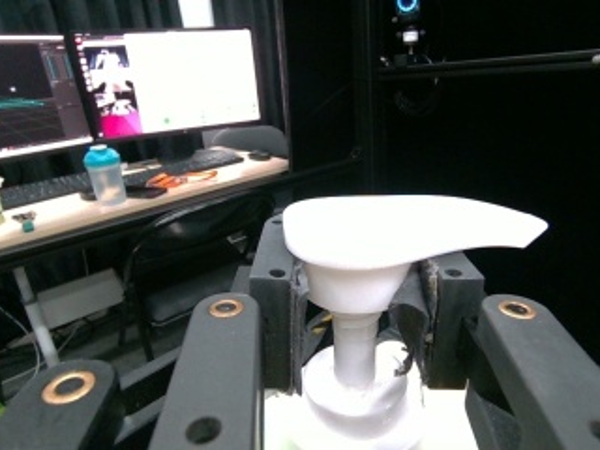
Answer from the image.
Q1. What's nearer the camera in this picture, the spot at pixel (507, 100) or the spot at pixel (197, 162)? Reply in plain English.
A1. That would be the spot at pixel (507, 100).

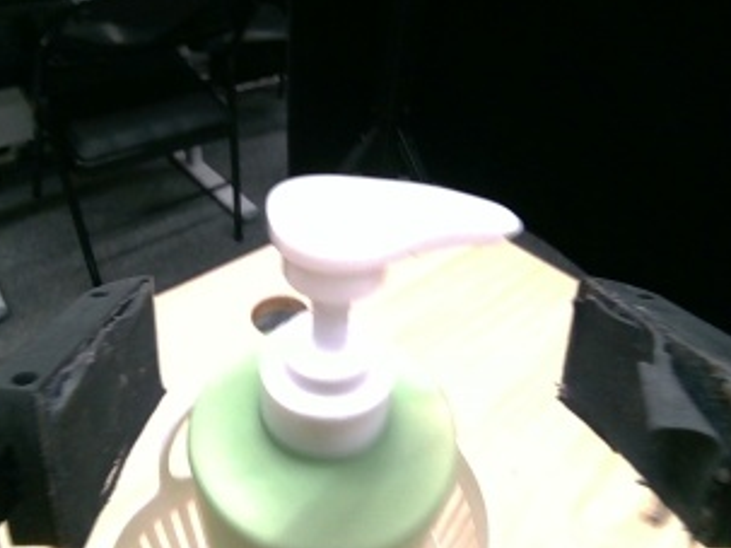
Q2. What's nearer the camera in this picture, the spot at pixel (498, 471) or the spot at pixel (459, 529)? Reply in plain English.
A2. That would be the spot at pixel (459, 529).

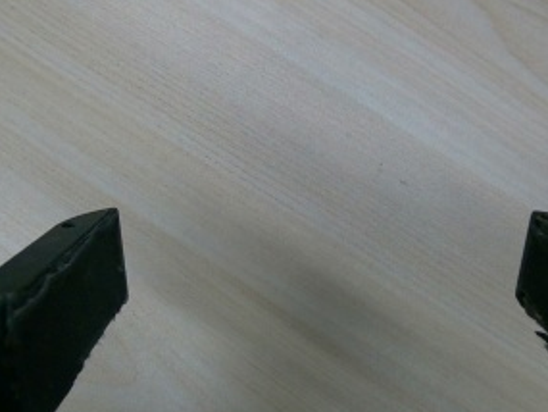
Q3. What's nearer the camera in this picture, the spot at pixel (329, 380) or the spot at pixel (89, 224)? Reply in plain English.
A3. That would be the spot at pixel (89, 224).

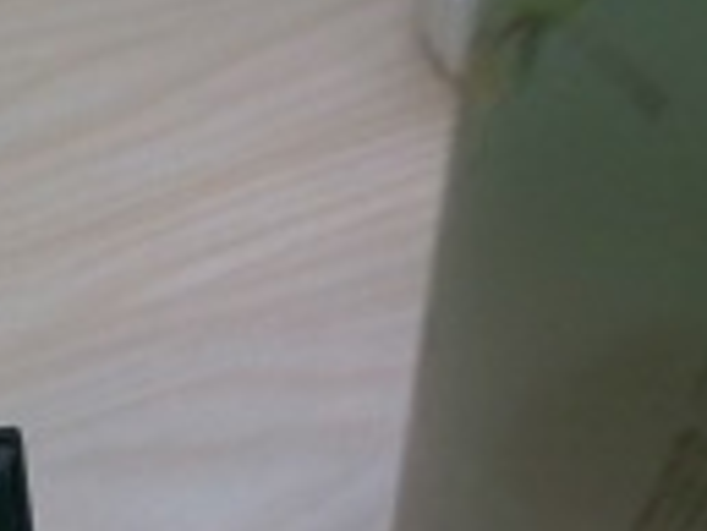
Q4. What's nearer the camera in this picture, the spot at pixel (633, 353) or the spot at pixel (337, 402)? Reply in plain English.
A4. That would be the spot at pixel (633, 353).

